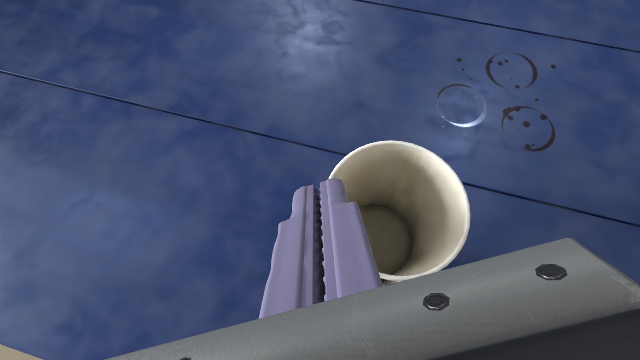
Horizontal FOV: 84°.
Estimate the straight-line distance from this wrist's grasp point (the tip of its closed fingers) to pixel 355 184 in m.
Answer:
0.051

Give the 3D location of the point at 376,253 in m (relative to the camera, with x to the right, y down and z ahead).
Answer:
(0.040, 0.053, 0.255)

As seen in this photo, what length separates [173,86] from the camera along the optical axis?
1.341 feet

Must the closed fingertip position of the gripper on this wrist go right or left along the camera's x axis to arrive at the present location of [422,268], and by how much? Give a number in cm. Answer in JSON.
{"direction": "right", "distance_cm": 5.4}

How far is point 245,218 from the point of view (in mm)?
348

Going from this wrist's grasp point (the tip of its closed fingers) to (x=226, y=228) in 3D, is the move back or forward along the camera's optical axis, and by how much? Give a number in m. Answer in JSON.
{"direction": "forward", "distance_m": 0.160}

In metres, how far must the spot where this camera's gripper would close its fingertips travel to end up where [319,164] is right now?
0.184

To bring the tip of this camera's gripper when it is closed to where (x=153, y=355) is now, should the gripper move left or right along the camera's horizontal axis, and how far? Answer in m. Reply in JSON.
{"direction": "left", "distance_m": 0.037}

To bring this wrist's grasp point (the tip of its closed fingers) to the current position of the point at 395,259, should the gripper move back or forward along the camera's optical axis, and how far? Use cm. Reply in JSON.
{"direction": "forward", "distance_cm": 6.8}

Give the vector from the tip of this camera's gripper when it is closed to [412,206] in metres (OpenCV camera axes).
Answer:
(0.062, 0.006, 0.059)

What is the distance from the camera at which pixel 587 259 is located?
6.3cm

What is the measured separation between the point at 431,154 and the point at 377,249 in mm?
90

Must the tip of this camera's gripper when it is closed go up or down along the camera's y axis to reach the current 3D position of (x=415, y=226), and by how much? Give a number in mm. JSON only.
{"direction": "down", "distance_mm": 21}

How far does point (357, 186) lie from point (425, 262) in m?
0.064

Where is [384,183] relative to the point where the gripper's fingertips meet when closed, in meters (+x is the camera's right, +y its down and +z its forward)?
(0.041, -0.010, 0.054)

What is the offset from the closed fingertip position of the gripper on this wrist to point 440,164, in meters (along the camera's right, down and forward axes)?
(0.064, -0.021, 0.010)

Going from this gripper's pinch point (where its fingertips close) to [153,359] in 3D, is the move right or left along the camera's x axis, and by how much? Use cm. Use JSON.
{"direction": "left", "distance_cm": 3.6}

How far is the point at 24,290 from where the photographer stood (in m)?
0.329

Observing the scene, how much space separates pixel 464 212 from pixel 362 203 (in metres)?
0.090

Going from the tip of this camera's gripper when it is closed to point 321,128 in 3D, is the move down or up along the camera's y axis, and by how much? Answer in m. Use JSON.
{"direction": "up", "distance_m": 0.068}
